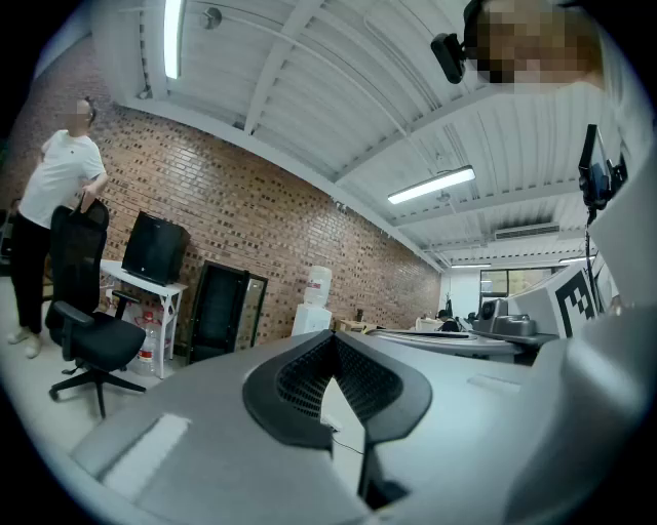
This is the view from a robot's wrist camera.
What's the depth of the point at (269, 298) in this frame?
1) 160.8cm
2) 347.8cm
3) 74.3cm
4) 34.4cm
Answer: 1
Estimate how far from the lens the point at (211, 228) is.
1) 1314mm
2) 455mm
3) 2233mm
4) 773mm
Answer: 1
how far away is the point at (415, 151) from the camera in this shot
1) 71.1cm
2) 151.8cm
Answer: 2
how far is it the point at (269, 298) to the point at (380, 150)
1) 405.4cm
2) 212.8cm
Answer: 2
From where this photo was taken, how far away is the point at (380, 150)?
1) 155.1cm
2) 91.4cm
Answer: 1
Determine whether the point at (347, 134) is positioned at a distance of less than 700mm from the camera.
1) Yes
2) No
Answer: 2
